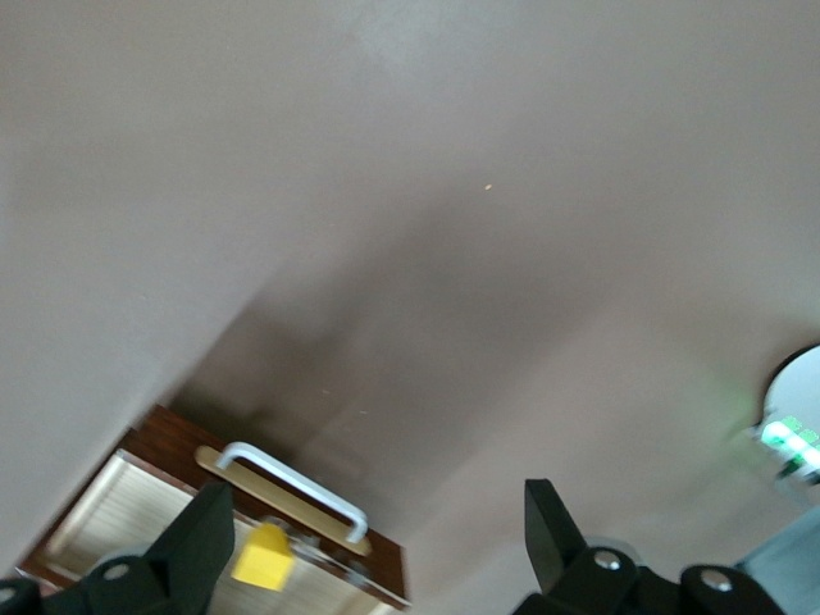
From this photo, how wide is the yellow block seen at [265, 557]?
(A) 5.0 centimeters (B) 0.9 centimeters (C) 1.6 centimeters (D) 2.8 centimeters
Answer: (A) 5.0 centimeters
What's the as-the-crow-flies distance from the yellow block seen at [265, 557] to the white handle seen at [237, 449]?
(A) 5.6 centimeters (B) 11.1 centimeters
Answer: (B) 11.1 centimeters
